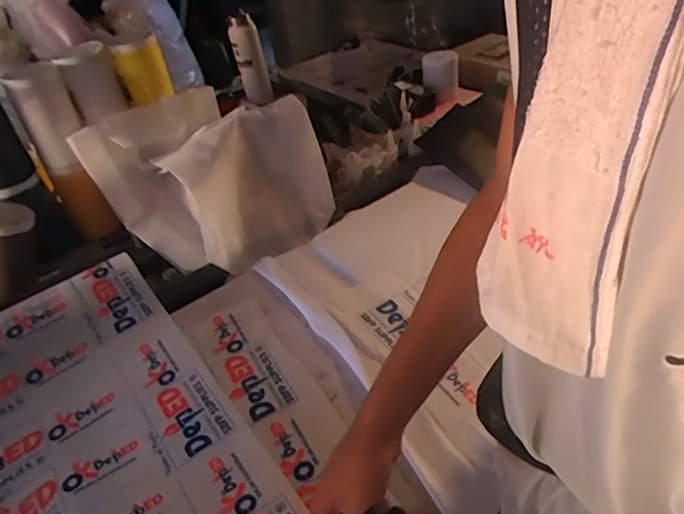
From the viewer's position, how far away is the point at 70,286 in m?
0.879

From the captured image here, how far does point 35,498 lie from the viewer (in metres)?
0.620

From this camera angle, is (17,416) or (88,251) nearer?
(17,416)

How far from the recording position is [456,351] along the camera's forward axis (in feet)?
1.605

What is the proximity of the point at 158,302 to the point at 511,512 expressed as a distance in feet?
2.037

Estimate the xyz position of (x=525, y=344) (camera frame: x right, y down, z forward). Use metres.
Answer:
(0.110, 0.053, 0.311)

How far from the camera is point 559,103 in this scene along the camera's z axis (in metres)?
0.233

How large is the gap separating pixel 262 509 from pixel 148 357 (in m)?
0.311

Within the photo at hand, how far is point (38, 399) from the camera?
0.730 meters

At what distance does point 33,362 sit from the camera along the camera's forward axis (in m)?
0.770

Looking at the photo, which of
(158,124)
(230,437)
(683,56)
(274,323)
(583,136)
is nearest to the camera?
(683,56)

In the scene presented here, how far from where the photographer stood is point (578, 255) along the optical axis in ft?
0.864

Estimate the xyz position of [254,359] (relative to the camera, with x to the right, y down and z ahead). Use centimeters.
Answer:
(-13.1, 15.4, 77.0)

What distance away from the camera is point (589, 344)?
0.297 meters

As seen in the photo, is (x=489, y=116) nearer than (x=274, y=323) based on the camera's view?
No

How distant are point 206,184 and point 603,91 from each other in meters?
0.741

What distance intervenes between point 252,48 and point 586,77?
4.673 feet

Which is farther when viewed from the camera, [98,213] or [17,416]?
[98,213]

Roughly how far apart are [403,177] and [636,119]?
918 mm

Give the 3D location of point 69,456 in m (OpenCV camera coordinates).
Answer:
(-0.352, 0.257, 0.660)

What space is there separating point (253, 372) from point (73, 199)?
1.759ft

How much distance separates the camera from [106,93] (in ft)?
3.429

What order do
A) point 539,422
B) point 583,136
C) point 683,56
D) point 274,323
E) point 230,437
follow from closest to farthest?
point 683,56
point 583,136
point 539,422
point 230,437
point 274,323
